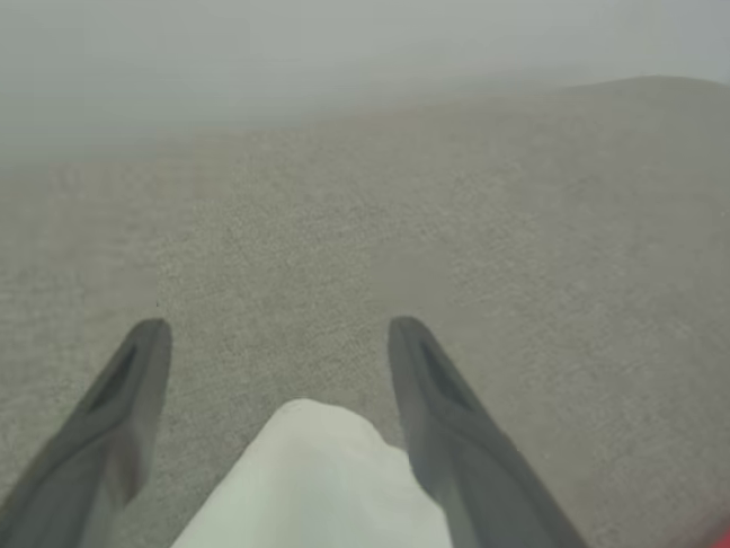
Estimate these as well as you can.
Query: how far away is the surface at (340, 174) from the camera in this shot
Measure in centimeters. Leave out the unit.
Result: 28.3
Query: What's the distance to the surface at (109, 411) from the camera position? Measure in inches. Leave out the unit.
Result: 3.1
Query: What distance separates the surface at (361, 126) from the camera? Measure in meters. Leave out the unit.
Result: 0.317
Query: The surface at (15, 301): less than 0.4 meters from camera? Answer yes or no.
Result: Yes
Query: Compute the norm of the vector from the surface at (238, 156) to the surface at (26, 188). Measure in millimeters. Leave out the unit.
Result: 98
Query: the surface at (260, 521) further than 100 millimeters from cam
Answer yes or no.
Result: Yes
